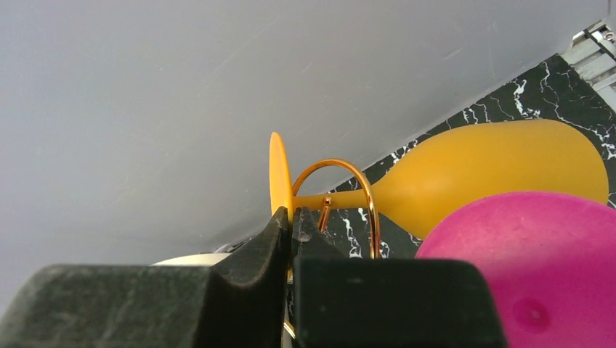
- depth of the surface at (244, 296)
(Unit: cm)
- 4.6 cm.
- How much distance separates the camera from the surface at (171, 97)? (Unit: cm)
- 35.0 cm.
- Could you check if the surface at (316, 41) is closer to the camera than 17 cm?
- No.
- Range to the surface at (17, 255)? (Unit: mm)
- 576 mm.
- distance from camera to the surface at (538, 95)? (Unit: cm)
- 40.9 cm.
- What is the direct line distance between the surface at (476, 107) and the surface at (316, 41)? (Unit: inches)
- 10.7 in.
